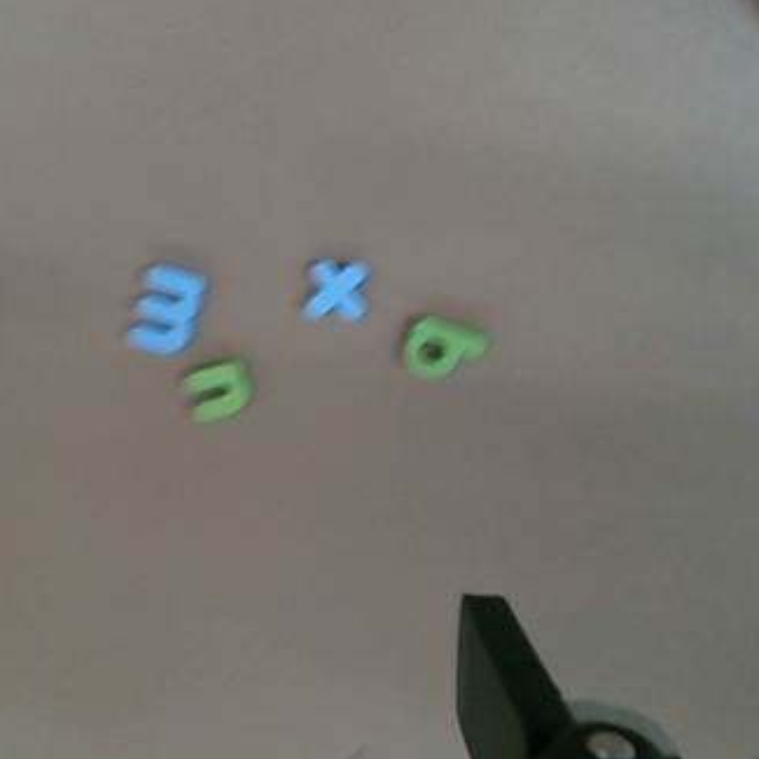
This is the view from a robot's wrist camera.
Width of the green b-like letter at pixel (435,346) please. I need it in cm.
I'd say 2.9 centimetres.
